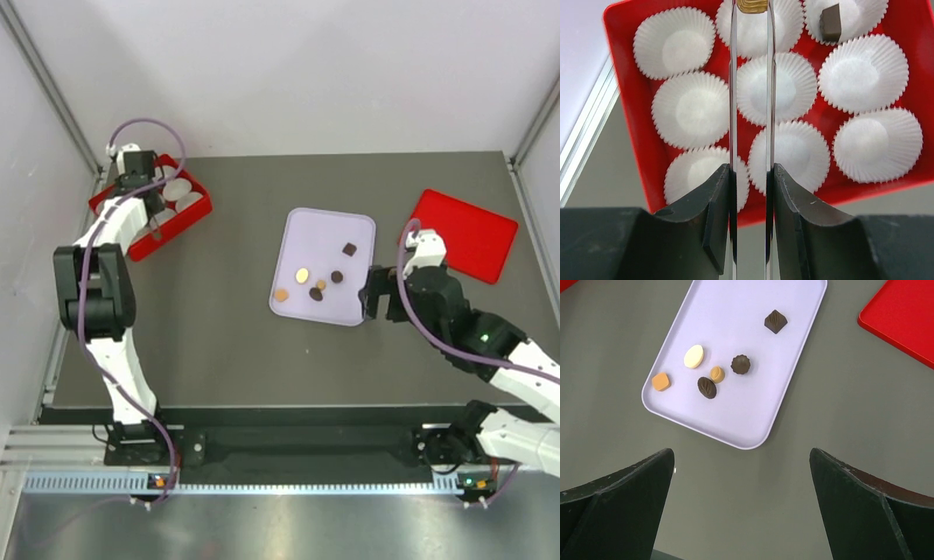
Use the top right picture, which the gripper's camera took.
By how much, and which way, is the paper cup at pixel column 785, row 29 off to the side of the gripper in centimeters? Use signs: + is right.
+3.0

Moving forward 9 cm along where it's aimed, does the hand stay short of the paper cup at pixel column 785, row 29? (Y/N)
Y

